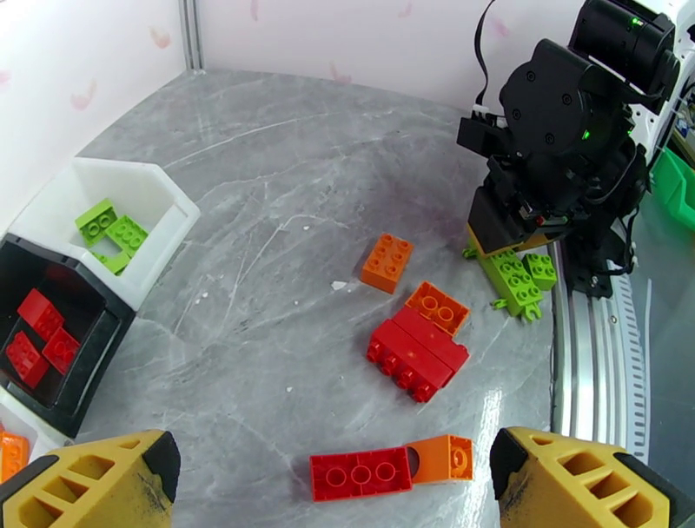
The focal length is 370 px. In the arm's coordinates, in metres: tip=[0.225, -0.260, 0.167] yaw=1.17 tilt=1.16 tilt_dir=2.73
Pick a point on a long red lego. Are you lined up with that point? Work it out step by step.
Long red lego: pixel (360, 474)
Spot straight below the gripper: (332, 490)
Gap right in the image ≈ 0.019 m
Gap up in the image ≈ 0.011 m
Image right, in the arm's axes = (cos(yaw), sin(yaw)) = (cos(1.17), sin(1.17)) = (0.390, 0.921)
Image up, in the arm's axes = (-sin(yaw), cos(yaw)) = (-0.921, 0.390)
Move = gap right × image right + gap up × image up = 0.019 × (0.390, 0.921) + 0.011 × (-0.921, 0.390) = (-0.003, 0.022) m
Target = tip + move = (0.225, -0.260) + (-0.003, 0.022) = (0.222, -0.238) m
Length of the move = √((-0.003)² + 0.022²) = 0.022 m
Lined up (within 0.02 m)? 0.022 ≥ 0.02, so no
